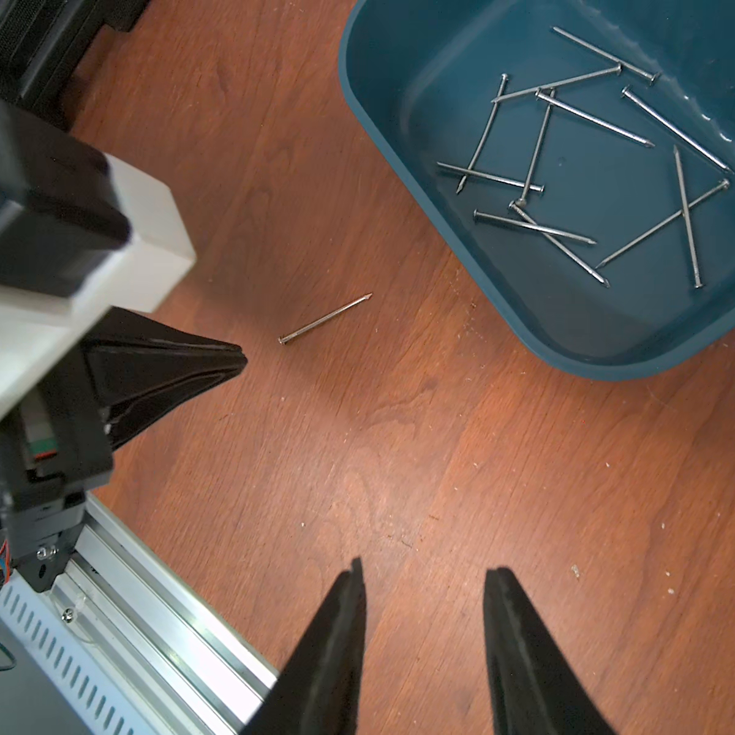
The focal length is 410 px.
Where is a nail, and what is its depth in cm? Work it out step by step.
Location: (555, 103)
Opposite edges: (536, 94), (654, 146)
Apparent size = sqrt((654 - 536)^2 + (146 - 94)^2) = 129 px
Real size ≈ 7.5 cm
Distance from the camera = focal length * real size / apparent size = 410 * 7.5 / 129 = 23.8 cm
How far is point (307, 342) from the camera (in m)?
0.288
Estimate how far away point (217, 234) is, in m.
0.319
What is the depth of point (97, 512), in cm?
33.2
